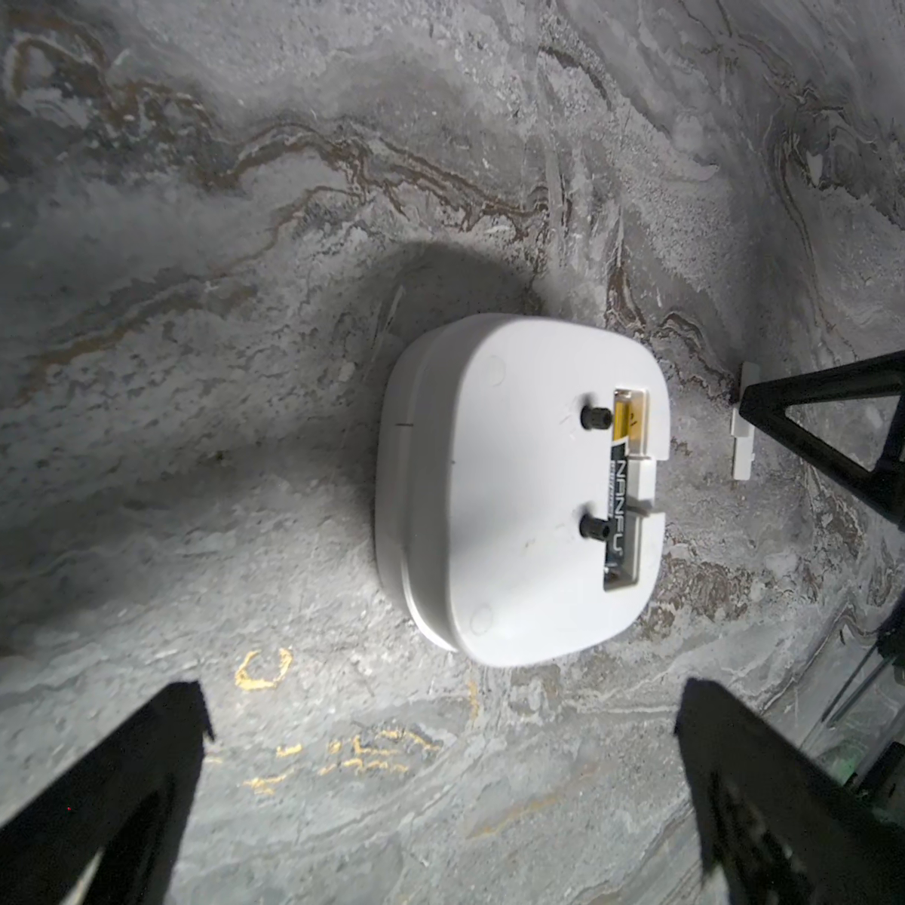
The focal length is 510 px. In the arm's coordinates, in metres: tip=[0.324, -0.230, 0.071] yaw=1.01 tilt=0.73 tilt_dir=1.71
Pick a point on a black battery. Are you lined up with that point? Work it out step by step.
Black battery: at (621, 503)
Spot straight below the gripper: (328, 613)
Gap right in the image ≈ 0.080 m
Gap up in the image ≈ 0.028 m
Image right, in the arm's axes = (cos(yaw), sin(yaw)) = (cos(1.01), sin(1.01)) = (0.532, 0.847)
Image up, in the arm's axes = (-sin(yaw), cos(yaw)) = (-0.847, 0.532)
Move = gap right × image right + gap up × image up = 0.080 × (0.532, 0.847) + 0.028 × (-0.847, 0.532) = (0.019, 0.083) m
Target = tip + move = (0.324, -0.230) + (0.019, 0.083) = (0.343, -0.147) m
Length of the move = √(0.019² + 0.083²) = 0.085 m
Lined up (within 0.02 m)? 0.085 ≥ 0.02, so no
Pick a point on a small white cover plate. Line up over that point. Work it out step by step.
Small white cover plate: at (741, 443)
Spot straight below the gripper: (328, 613)
Gap right in the image ≈ 0.223 m
Gap up in the image ≈ 0.040 m
Image right, in the arm's axes = (cos(yaw), sin(yaw)) = (cos(1.01), sin(1.01)) = (0.532, 0.847)
Image up, in the arm's axes = (-sin(yaw), cos(yaw)) = (-0.847, 0.532)
Move = gap right × image right + gap up × image up = 0.223 × (0.532, 0.847) + 0.040 × (-0.847, 0.532) = (0.085, 0.210) m
Target = tip + move = (0.324, -0.230) + (0.085, 0.210) = (0.409, -0.020) m
Length of the move = √(0.085² + 0.210²) = 0.227 m
Lined up before the move (within 0.02 m)? 0.227 ≥ 0.02, so no
